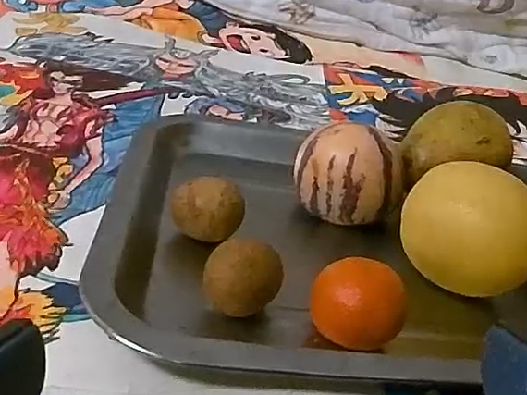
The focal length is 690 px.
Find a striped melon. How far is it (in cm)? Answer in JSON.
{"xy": [346, 178], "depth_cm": 30.5}
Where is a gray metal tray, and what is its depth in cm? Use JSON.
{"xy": [138, 259], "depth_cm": 25.5}
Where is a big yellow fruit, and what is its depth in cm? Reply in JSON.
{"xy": [472, 228], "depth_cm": 25.8}
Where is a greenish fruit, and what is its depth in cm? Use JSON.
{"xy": [457, 141], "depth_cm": 33.2}
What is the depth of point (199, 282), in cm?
25.9
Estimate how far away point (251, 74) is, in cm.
50.3
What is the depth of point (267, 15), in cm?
60.3
